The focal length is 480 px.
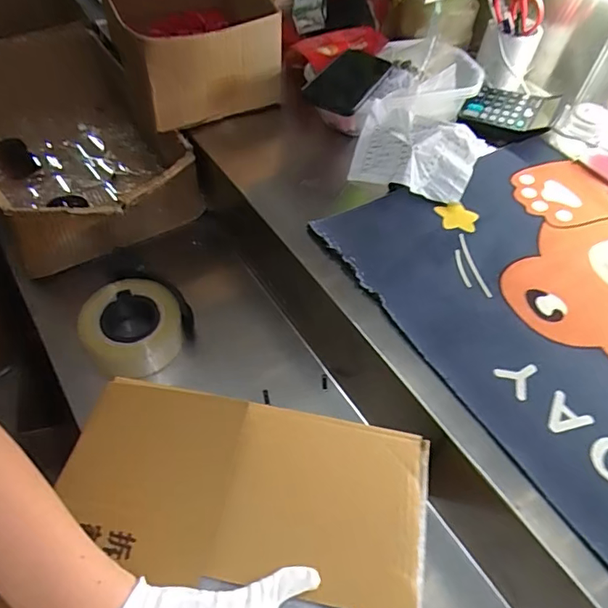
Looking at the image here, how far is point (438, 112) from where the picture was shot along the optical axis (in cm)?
74.0

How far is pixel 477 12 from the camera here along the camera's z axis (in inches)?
32.91

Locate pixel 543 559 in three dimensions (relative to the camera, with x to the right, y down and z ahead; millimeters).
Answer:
(208, 221, 416)

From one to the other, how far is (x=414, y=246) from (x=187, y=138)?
0.36 m

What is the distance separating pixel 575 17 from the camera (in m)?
0.84

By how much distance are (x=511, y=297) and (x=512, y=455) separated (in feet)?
0.63

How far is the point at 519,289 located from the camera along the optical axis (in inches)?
21.97

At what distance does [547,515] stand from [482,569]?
0.14 m

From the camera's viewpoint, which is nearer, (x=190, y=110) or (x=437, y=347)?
(x=437, y=347)

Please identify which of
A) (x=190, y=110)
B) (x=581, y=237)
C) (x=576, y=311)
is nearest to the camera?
(x=576, y=311)

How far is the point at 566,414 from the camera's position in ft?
1.53

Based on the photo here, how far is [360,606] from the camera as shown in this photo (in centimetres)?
34.9

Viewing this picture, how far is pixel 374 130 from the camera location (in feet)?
2.26

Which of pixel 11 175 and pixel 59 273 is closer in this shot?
pixel 59 273

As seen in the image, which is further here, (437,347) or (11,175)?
(11,175)

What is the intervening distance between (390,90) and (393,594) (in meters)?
0.66

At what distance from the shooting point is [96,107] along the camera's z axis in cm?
88.7

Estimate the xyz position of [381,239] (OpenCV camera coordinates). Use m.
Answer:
(0.095, -0.079, 0.586)

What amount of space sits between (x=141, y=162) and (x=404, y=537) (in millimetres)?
754

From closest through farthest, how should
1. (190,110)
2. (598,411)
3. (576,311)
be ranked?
(598,411), (576,311), (190,110)

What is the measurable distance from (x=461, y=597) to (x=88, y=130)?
0.94 metres

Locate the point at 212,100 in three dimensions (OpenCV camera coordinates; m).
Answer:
(-0.130, -0.288, 0.679)

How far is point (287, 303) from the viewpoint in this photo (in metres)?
0.69
